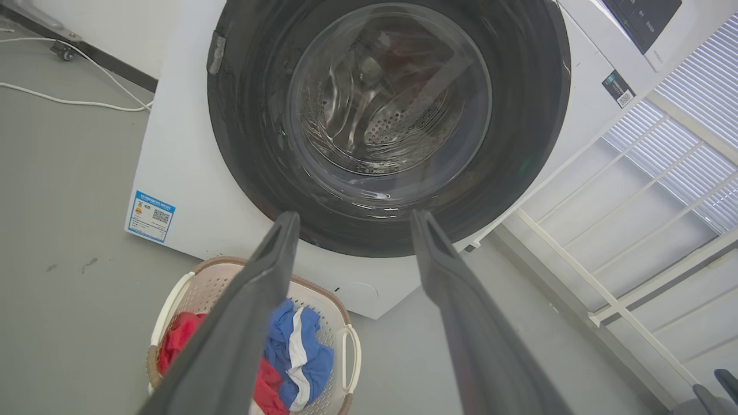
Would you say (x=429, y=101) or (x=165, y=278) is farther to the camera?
(x=165, y=278)

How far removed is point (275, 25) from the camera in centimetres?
33.7

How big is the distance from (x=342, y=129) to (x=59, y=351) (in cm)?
54.2

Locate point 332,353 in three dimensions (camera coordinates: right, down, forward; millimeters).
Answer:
(-59, 267, 492)

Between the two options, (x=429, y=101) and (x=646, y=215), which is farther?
(x=646, y=215)

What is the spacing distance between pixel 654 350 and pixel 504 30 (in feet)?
7.403

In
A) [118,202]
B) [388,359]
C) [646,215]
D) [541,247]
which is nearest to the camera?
[118,202]

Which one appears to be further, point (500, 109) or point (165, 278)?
point (165, 278)

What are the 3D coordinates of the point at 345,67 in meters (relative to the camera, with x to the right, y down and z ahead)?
(-0.032, -0.197, 0.420)

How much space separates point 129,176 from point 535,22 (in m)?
0.849

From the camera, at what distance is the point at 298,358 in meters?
0.450

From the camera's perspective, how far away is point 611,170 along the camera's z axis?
1584mm

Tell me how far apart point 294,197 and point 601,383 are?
1722 millimetres

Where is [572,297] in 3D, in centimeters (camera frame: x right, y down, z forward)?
(132.2, 62.8, 177.8)

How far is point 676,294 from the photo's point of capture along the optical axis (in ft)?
4.830

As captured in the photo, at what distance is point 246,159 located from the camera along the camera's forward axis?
0.423 m

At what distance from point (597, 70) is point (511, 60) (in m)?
0.156

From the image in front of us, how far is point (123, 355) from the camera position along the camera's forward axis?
43.0 centimetres

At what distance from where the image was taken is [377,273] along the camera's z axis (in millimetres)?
633

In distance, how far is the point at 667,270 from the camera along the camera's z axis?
1.480 m

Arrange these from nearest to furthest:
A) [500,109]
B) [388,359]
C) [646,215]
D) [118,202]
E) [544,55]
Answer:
[544,55] → [500,109] → [118,202] → [388,359] → [646,215]

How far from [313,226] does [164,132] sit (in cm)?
27.2

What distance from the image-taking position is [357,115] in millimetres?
470
